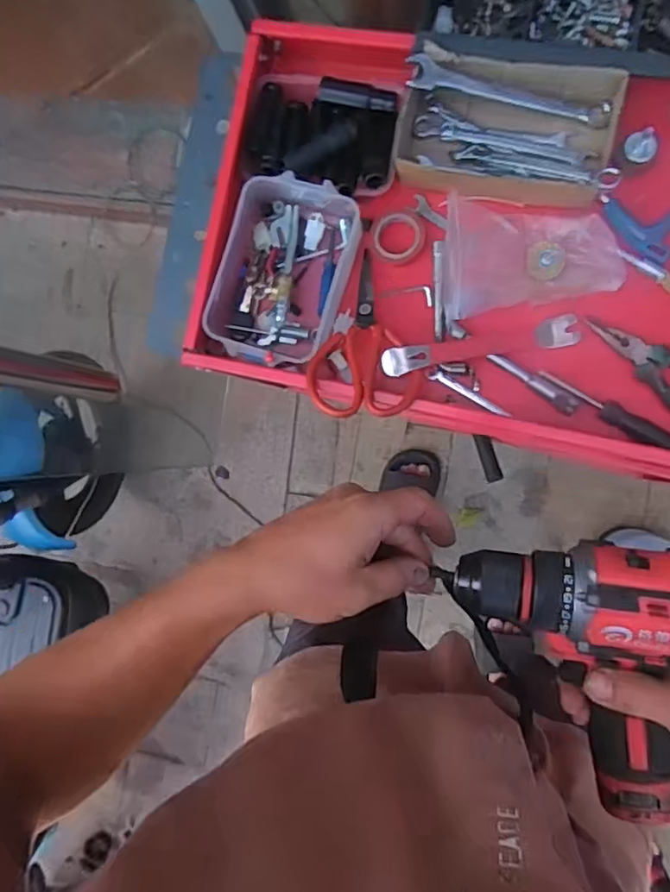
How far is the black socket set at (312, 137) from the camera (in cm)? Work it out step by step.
Edges: (244, 137), (394, 137)
True size ≈ 15.5 cm
Size in pixels = 394 − 244 = 150 px
Focal length ≈ 600 px
Depth = focal length × true size / size in pixels = 600 × 15.5 / 150 = 62.0 cm
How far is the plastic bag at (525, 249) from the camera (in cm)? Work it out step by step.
Edges: (445, 262), (625, 262)
True size ≈ 17.5 cm
Size in pixels = 625 − 445 = 180 px
Depth = focal length × true size / size in pixels = 600 × 17.5 / 180 = 58.3 cm
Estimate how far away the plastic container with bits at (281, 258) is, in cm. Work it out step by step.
Edges: (313, 183), (256, 364)
True size ≈ 20.1 cm
Size in pixels = √((313 − 256)² + (364 − 183)²) = 190 px
Depth = focal length × true size / size in pixels = 600 × 20.1 / 190 = 63.5 cm
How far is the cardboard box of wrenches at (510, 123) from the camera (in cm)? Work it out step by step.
Edges: (400, 113), (613, 145)
True size ≈ 21.0 cm
Size in pixels = √((613 − 400)² + (145 − 113)²) = 215 px
Depth = focal length × true size / size in pixels = 600 × 21.0 / 215 = 58.6 cm
